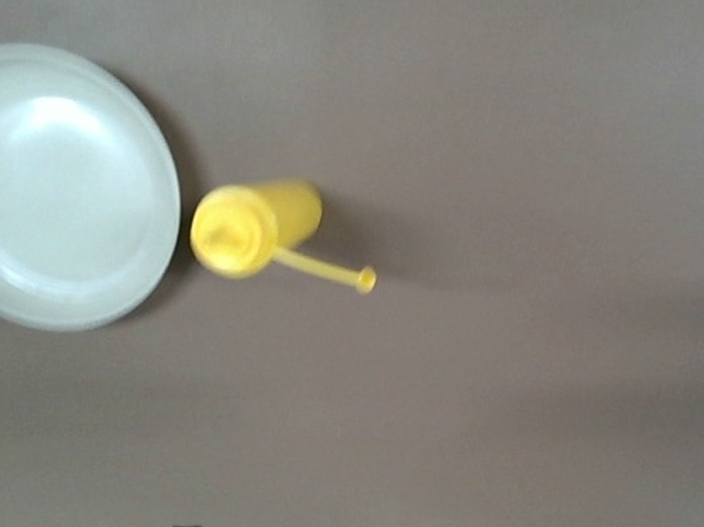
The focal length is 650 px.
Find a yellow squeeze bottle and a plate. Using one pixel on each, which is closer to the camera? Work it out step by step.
Yellow squeeze bottle: at (246, 226), depth ≈ 35.7 cm
Plate: at (41, 179), depth ≈ 48.3 cm
Compare the depths: 35.7 < 48.3
Closer: yellow squeeze bottle
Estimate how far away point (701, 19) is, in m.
0.449
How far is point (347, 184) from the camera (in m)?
0.483
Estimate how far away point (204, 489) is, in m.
0.560
